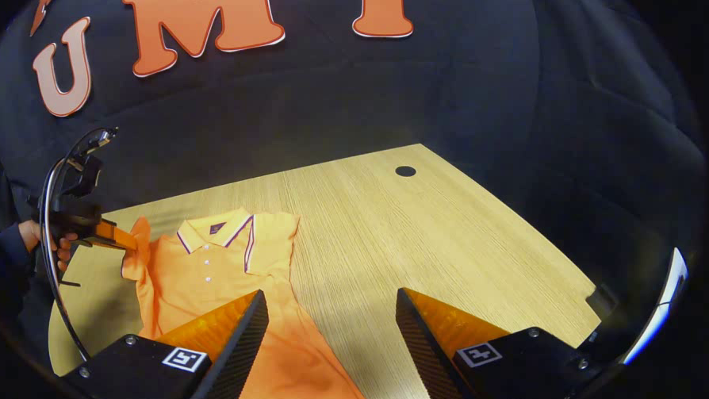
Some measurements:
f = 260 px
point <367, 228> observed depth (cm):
46.5
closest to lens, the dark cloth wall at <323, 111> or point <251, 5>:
point <251, 5>
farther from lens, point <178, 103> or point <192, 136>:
point <192, 136>
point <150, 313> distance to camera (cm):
26.5
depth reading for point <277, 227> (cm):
45.1
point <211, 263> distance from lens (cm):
38.3
